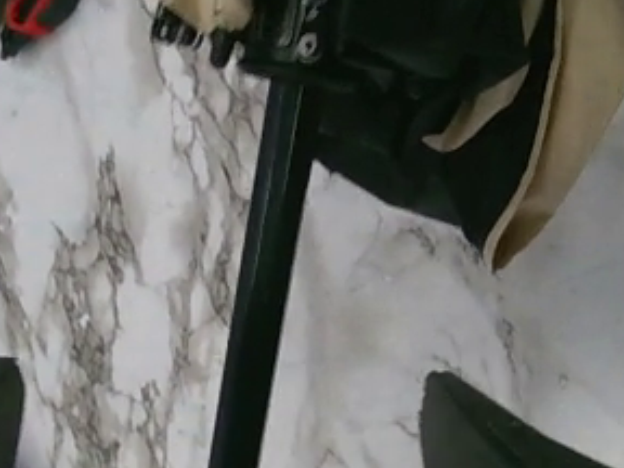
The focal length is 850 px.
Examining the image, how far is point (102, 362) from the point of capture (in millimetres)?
435

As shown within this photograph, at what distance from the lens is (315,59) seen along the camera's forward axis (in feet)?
0.419

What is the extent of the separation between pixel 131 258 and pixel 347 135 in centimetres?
29.5

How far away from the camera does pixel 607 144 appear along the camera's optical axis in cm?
31.1

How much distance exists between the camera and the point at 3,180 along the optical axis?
1.586 feet

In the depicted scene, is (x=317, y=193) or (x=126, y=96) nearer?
(x=317, y=193)

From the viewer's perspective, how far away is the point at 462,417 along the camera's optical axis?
12.2cm

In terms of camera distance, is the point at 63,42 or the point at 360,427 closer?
the point at 360,427

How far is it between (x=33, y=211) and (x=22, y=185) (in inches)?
0.69

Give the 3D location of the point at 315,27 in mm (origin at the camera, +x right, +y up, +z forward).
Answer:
(0, 30, 125)

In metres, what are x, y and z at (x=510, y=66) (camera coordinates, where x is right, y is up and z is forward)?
(0.030, 0.025, 0.133)

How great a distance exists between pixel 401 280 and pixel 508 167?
0.666ft

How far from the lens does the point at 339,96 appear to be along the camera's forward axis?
0.466 ft

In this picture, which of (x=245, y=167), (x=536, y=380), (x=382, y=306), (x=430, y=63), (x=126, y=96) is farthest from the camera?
(x=126, y=96)

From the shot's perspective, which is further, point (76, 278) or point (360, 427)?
point (76, 278)

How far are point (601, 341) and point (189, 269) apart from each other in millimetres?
192

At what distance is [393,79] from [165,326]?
30.1 cm

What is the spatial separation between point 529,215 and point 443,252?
0.611 feet

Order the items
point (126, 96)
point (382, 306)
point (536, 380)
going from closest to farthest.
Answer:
point (536, 380)
point (382, 306)
point (126, 96)

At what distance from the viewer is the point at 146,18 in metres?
0.430

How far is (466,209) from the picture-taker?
6.28 inches

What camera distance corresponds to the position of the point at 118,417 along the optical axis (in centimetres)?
42.8

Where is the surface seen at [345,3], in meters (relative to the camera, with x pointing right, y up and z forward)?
(0.004, 0.032, 0.119)
